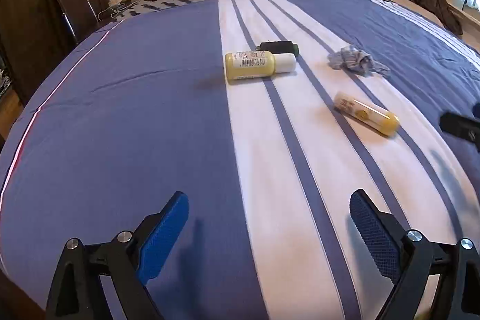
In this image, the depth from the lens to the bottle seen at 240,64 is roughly 22.1 centimetres.
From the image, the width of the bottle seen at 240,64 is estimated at 3.1 centimetres.
